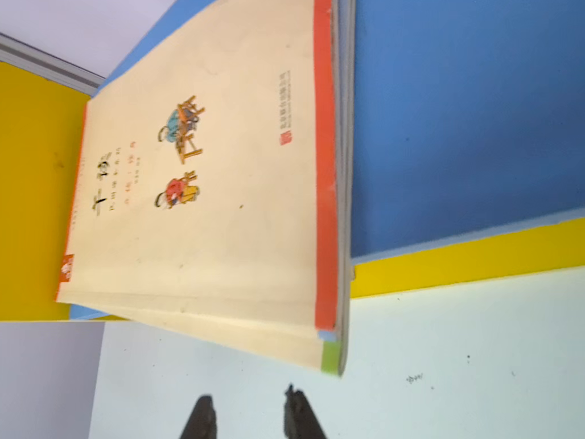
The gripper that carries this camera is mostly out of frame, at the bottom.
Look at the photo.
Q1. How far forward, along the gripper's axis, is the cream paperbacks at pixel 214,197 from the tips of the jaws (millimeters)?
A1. 98 millimeters

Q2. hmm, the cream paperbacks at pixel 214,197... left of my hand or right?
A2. left

